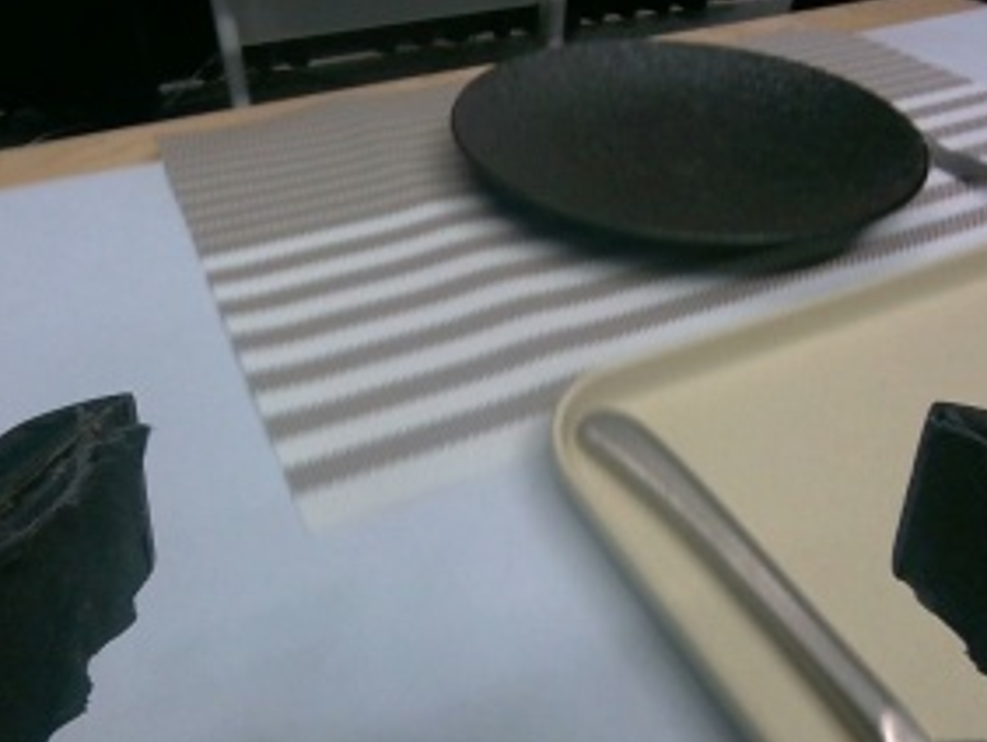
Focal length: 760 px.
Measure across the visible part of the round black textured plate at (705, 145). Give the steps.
Actual size ≈ 20.1 cm
Opposite edges: (452, 114), (924, 174)
Apparent size = sqrt((924 - 452)^2 + (174 - 114)^2) = 476 px
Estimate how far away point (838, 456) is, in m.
0.222
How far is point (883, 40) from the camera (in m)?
0.495
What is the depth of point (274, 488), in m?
0.219
